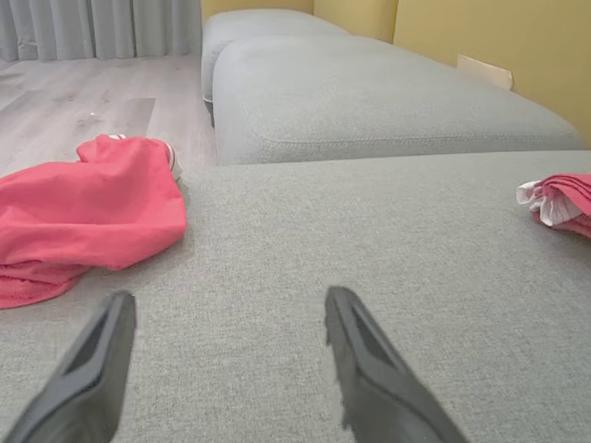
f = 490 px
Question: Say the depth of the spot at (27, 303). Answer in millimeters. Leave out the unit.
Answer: 282

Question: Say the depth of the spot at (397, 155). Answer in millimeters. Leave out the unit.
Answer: 786

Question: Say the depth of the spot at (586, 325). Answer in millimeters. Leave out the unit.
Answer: 297

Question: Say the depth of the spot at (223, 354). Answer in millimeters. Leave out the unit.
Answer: 259

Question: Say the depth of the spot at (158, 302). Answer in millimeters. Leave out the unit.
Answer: 292

